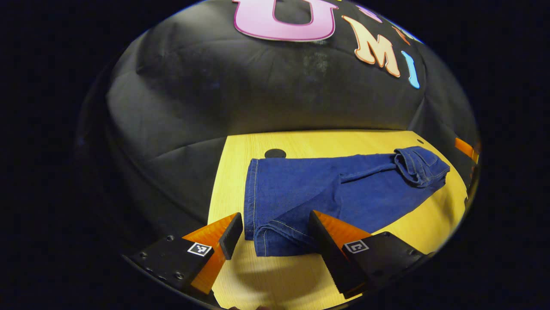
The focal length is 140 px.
1. Tell me the distance from the camera to the yellow wooden table seen at x=300, y=142.
(A) 43.2 cm
(B) 24.9 cm
(C) 14.3 cm
(D) 75.1 cm
(A)
2. Which has the larger depth value, the cuffs seen at x=275, y=243 or the surface at x=312, y=112?
(A) the surface at x=312, y=112
(B) the cuffs seen at x=275, y=243
(A)
3. i need the depth for the surface at x=368, y=95
(A) 8.9 cm
(B) 17.5 cm
(C) 67.4 cm
(D) 34.3 cm
(D)
4. Which is the far one, the surface at x=204, y=110 or the surface at x=236, y=202?
(A) the surface at x=204, y=110
(B) the surface at x=236, y=202
(A)
5. Depth estimate for the surface at x=244, y=101, please.
(A) 112.7 cm
(B) 76.9 cm
(C) 52.5 cm
(D) 35.9 cm
(D)
6. Say the depth of the surface at x=227, y=211.
(A) 21.3 cm
(B) 42.2 cm
(A)
7. What distance is the surface at x=216, y=212 from the camera at?
(A) 14.5 cm
(B) 20.9 cm
(C) 30.1 cm
(D) 10.1 cm
(B)
